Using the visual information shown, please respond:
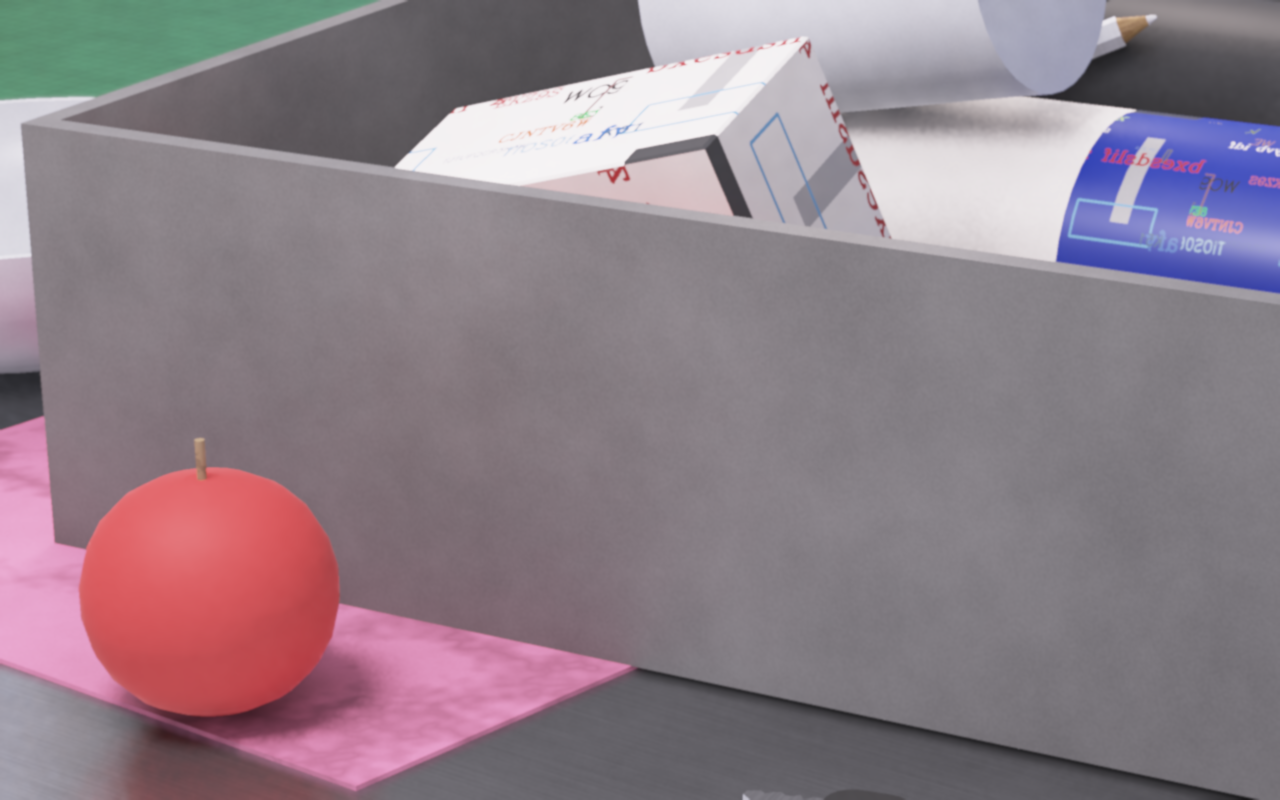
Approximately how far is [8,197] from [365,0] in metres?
3.601

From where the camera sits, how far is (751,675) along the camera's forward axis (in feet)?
3.386

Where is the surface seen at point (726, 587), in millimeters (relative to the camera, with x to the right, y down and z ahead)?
(21, 46, 1029)

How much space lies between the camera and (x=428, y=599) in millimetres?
1083

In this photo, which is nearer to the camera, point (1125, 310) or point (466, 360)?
point (1125, 310)

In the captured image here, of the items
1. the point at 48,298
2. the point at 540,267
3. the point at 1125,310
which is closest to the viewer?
the point at 1125,310

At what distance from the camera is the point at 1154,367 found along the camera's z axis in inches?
37.16

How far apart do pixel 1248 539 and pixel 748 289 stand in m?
0.138

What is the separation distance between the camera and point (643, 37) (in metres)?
1.356

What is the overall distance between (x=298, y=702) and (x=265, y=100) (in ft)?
0.739

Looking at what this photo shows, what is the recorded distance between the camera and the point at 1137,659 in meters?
0.968

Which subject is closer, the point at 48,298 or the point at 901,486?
the point at 901,486

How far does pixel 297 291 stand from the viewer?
1.078m

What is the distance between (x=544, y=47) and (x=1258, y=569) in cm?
42.9

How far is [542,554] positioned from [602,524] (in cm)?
2.2

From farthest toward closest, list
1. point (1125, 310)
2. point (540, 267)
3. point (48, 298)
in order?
point (48, 298) → point (540, 267) → point (1125, 310)

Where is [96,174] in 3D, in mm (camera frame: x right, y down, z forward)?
(-145, -60, 1105)

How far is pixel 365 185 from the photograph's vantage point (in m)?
1.056

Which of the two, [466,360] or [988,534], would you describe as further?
[466,360]

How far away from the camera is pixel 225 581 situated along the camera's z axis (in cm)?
99.8

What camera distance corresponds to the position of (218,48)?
15.676 ft

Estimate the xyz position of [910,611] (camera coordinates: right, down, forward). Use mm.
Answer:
(65, 51, 1000)

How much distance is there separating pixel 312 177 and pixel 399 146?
18.7cm
